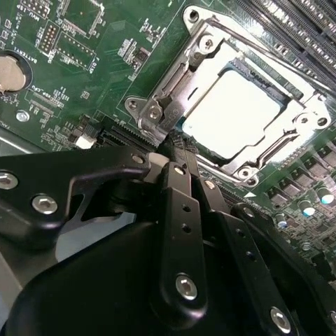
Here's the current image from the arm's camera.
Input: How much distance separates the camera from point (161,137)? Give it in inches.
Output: That's 6.6 in.
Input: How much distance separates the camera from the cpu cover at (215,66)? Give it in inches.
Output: That's 5.5 in.
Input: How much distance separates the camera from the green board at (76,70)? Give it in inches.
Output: That's 5.9 in.
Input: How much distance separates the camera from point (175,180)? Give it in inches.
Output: That's 4.4 in.
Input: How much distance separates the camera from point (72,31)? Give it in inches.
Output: That's 5.4 in.
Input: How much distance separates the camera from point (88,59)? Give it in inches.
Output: That's 5.8 in.
